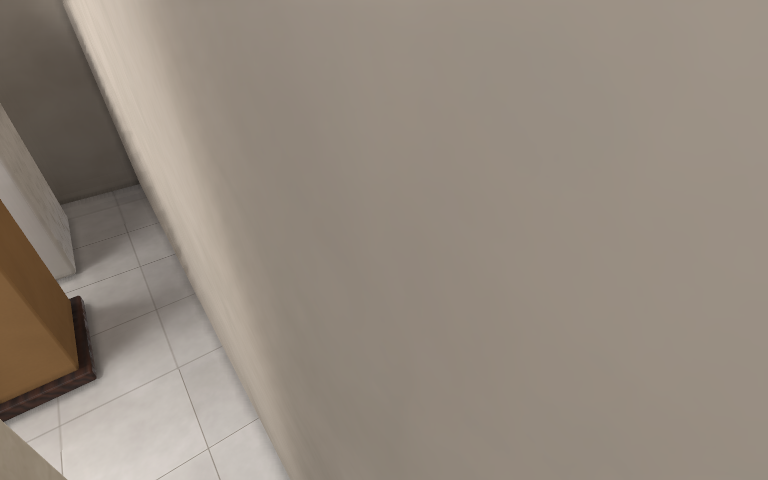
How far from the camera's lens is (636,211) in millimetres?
82

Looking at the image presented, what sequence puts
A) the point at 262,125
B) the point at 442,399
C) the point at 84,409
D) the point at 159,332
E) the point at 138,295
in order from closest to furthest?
the point at 442,399
the point at 262,125
the point at 84,409
the point at 159,332
the point at 138,295

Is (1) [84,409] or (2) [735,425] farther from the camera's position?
(1) [84,409]

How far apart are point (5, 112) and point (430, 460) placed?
10.514ft

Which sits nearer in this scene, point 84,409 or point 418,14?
point 418,14

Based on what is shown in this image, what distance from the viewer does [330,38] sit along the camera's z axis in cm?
15.1

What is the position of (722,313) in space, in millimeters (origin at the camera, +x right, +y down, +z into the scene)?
(66, 14, 76)

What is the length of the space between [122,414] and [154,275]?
2.958 ft

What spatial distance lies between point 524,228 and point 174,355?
6.756ft

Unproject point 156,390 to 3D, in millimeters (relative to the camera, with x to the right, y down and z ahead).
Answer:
(-976, 646, 1668)

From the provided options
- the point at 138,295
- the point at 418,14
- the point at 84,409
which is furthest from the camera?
the point at 138,295

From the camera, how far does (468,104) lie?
0.354ft

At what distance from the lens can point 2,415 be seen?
1.54 meters

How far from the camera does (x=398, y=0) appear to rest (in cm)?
11.5

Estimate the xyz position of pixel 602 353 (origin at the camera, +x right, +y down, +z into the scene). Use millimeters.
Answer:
(57, 30, 102)

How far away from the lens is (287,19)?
174 millimetres

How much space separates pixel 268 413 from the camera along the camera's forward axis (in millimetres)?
1084

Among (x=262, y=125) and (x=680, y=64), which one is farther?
(x=262, y=125)

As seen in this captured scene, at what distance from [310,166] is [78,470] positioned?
1.83 m

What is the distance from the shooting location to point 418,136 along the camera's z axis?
13.0 centimetres

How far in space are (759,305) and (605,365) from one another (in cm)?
4.0

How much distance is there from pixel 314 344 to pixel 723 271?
32.2cm

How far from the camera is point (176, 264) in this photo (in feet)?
7.73
